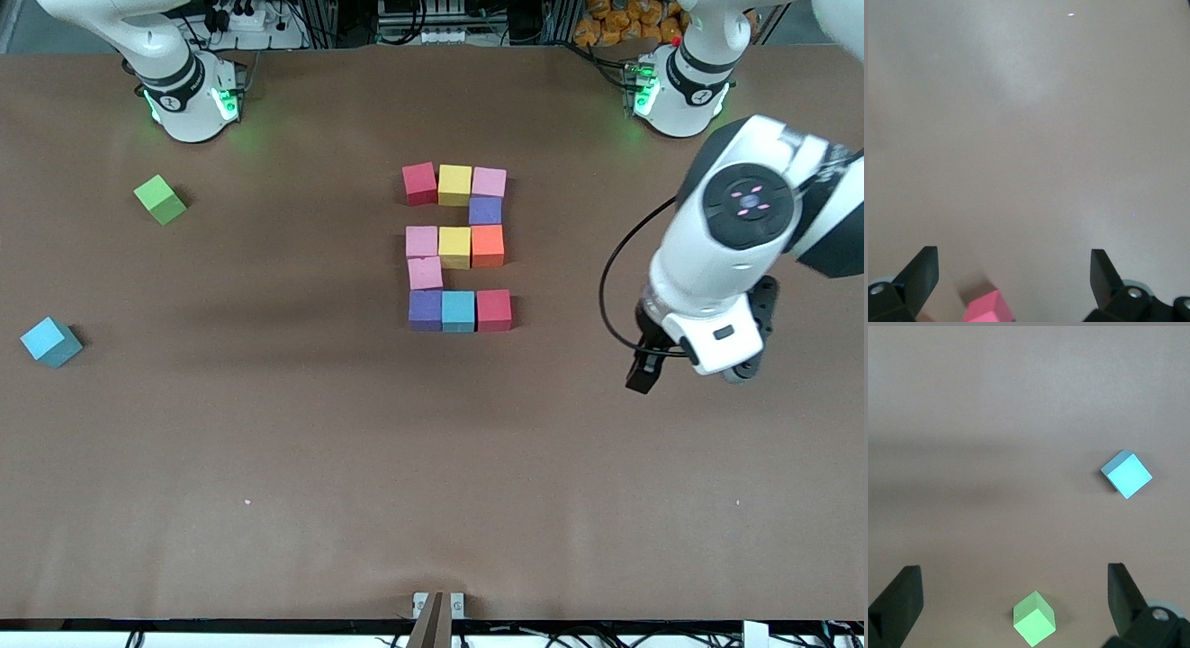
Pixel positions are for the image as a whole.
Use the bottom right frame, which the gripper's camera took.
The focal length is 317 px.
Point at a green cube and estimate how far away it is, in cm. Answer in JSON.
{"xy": [1035, 618], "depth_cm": 59.8}
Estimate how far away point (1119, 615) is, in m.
0.133
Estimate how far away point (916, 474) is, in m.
0.612
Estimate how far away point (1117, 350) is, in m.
0.586
